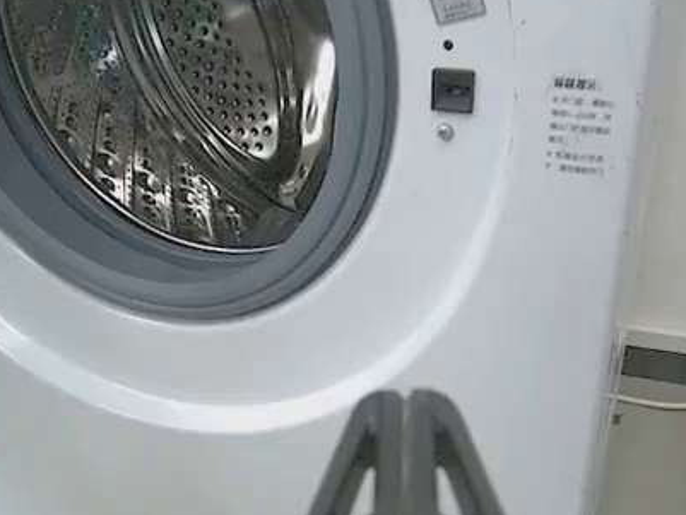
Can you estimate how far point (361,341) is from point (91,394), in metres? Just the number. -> 0.225
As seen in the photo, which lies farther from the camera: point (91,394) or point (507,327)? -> point (91,394)
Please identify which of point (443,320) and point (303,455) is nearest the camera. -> point (443,320)
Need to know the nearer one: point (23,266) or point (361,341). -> point (361,341)
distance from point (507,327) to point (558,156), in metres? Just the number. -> 0.100
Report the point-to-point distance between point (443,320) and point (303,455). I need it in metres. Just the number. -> 0.151
